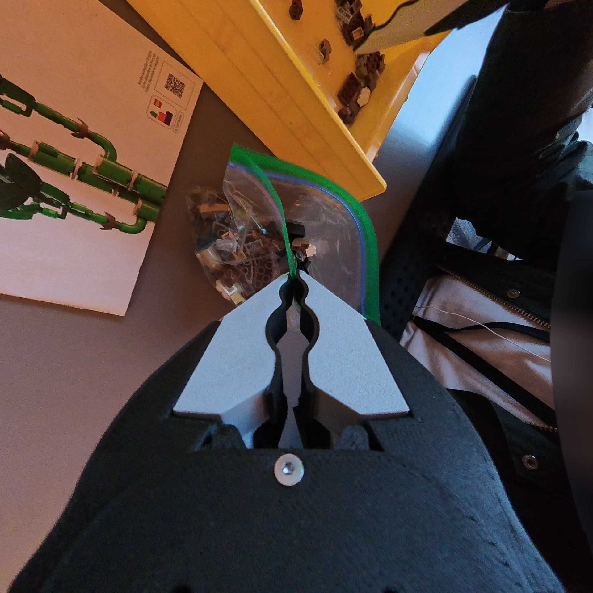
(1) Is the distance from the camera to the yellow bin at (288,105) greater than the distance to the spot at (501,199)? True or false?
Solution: false
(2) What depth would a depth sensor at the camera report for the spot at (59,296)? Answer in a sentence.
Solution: Relative to the camera, the spot at (59,296) sits at a depth of 17.3 centimeters.
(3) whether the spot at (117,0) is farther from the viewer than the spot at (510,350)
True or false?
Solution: false
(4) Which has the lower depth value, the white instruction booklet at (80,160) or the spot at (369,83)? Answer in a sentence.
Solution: Of the white instruction booklet at (80,160) and the spot at (369,83), the lower depth value goes to the white instruction booklet at (80,160).
